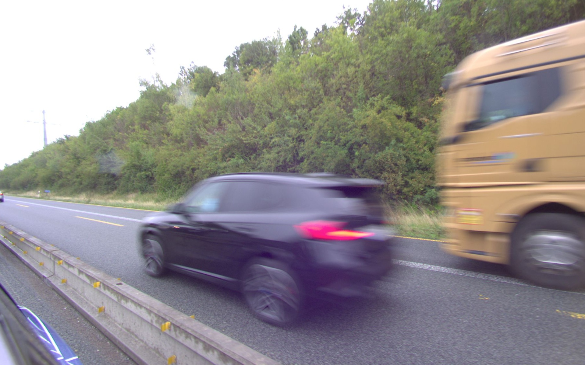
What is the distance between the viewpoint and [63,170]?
44331mm

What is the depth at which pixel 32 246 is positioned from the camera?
5.40 metres

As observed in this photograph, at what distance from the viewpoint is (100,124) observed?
166 feet

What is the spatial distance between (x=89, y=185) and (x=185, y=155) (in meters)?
21.5

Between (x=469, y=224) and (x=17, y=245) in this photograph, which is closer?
(x=469, y=224)

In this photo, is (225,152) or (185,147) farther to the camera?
(185,147)

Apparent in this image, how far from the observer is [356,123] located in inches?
580

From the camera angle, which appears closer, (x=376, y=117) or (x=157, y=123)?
(x=376, y=117)

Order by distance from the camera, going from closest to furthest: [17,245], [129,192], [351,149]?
[17,245]
[351,149]
[129,192]

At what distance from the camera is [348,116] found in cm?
1454

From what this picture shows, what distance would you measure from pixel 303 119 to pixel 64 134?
79.8 metres

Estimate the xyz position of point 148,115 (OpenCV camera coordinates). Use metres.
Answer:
(-17.74, -8.20, 38.72)

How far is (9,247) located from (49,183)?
55710mm

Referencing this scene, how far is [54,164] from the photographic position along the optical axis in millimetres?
48800

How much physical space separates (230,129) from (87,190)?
2581 centimetres

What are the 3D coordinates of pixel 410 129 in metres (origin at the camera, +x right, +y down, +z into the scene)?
(5.33, -2.23, 13.24)

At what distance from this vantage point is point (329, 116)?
14768 mm

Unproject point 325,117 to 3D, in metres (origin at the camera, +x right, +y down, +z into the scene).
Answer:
(1.76, -2.95, 14.41)

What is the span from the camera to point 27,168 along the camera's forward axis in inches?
2946

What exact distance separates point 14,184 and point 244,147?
8127 cm

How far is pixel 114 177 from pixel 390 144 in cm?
3108

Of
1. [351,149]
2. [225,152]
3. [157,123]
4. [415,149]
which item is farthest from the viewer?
[157,123]

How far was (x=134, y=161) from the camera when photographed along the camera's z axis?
1128 inches
